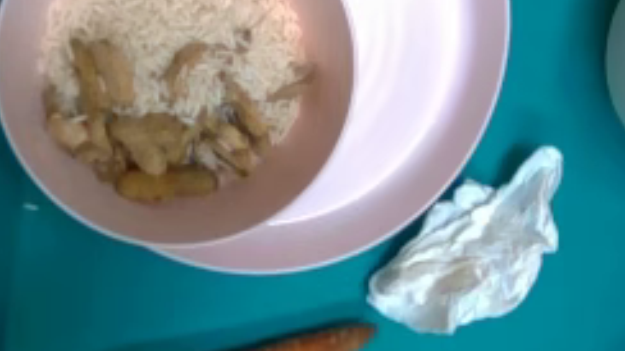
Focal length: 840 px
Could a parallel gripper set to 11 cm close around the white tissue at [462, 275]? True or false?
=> True.
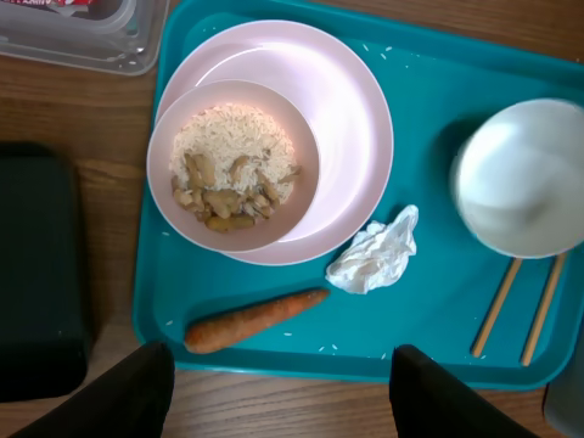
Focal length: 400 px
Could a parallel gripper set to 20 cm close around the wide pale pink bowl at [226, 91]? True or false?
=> True.
